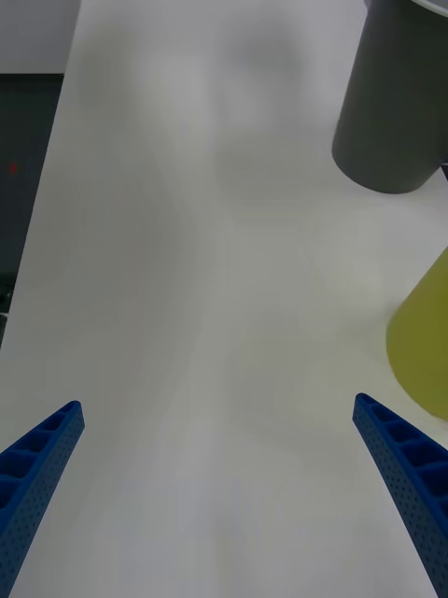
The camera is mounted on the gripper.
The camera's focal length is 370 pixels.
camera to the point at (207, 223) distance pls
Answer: 19.6 inches
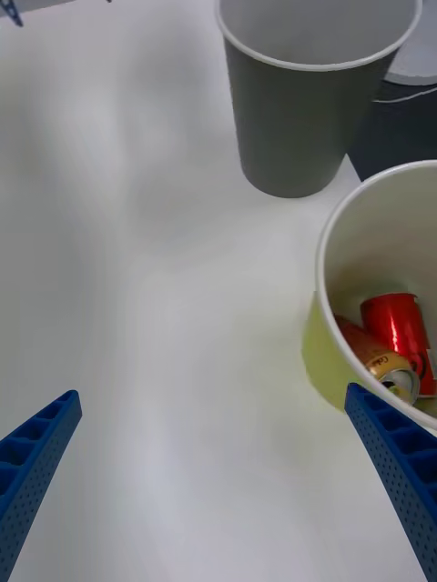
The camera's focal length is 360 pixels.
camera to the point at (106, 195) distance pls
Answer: 23.1 inches
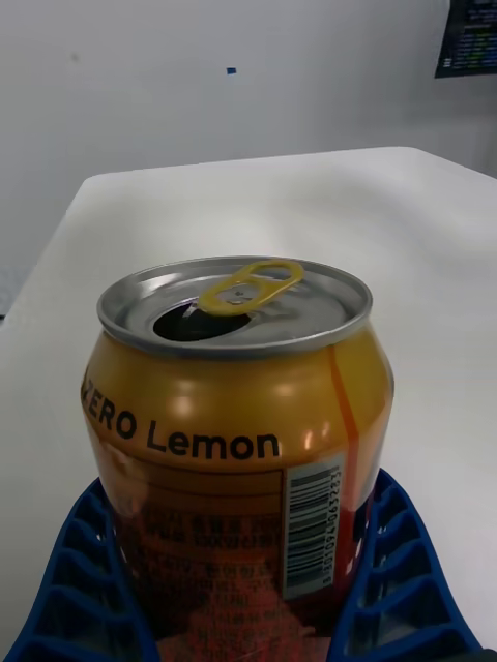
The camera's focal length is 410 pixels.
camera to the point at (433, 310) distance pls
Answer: 12.6 inches
